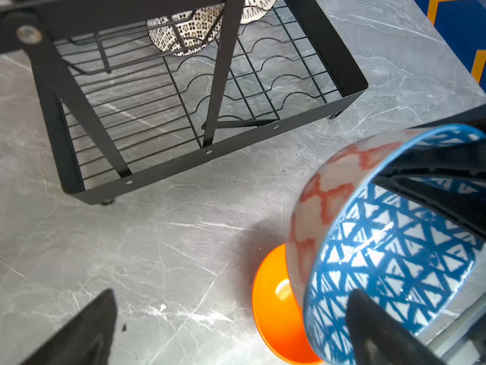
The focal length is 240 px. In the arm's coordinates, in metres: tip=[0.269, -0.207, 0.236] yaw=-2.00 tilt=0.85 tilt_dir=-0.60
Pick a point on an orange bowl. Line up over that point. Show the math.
Orange bowl: pixel (278, 315)
Going straight down, the gripper lands at: (201, 275)
Error right in the picture ≈ 0.090 m
Error up in the picture ≈ -0.040 m
Picture right, in the arm's axes = (cos(yaw), sin(yaw)) = (cos(-2.00), sin(-2.00)) = (-0.416, -0.909)
Picture up, in the arm's axes = (-sin(yaw), cos(yaw)) = (0.909, -0.416)
Move = error right × picture right + error up × picture up = 0.090 × (-0.416, -0.909) + (-0.040) × (0.909, -0.416) = (-0.074, -0.065) m
New position = tip + move = (0.269, -0.207) + (-0.074, -0.065) = (0.195, -0.272) m
Length of the move = √((-0.074)² + (-0.065)²) = 0.098 m
Lined up before the move (within 0.02 m)? 0.098 ≥ 0.02, so no
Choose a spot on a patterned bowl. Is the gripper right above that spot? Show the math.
Patterned bowl: pixel (368, 241)
Going straight down, the gripper lands at: (201, 275)
Error right in the picture ≈ 0.092 m
Error up in the picture ≈ 0.025 m
Picture right, in the arm's axes = (cos(yaw), sin(yaw)) = (cos(-2.00), sin(-2.00)) = (-0.416, -0.909)
Picture up, in the arm's axes = (-sin(yaw), cos(yaw)) = (0.909, -0.416)
Move = error right × picture right + error up × picture up = 0.092 × (-0.416, -0.909) + 0.025 × (0.909, -0.416) = (-0.016, -0.094) m
New position = tip + move = (0.269, -0.207) + (-0.016, -0.094) = (0.253, -0.301) m
Length of the move = √((-0.016)² + (-0.094)²) = 0.095 m
Lined up (within 0.02 m)? 0.095 ≥ 0.02, so no
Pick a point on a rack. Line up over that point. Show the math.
Rack: pixel (145, 112)
Going straight down, the gripper lands at: (201, 275)
Error right in the picture ≈ -0.090 m
Error up in the picture ≈ 0.208 m
Picture right, in the arm's axes = (cos(yaw), sin(yaw)) = (cos(-2.00), sin(-2.00)) = (-0.416, -0.909)
Picture up, in the arm's axes = (-sin(yaw), cos(yaw)) = (0.909, -0.416)
Move = error right × picture right + error up × picture up = -0.090 × (-0.416, -0.909) + 0.208 × (0.909, -0.416) = (0.227, -0.005) m
New position = tip + move = (0.269, -0.207) + (0.227, -0.005) = (0.496, -0.212) m
Length of the move = √(0.227² + (-0.005)²) = 0.227 m
Lined up before the move (within 0.02 m)? 0.227 ≥ 0.02, so no
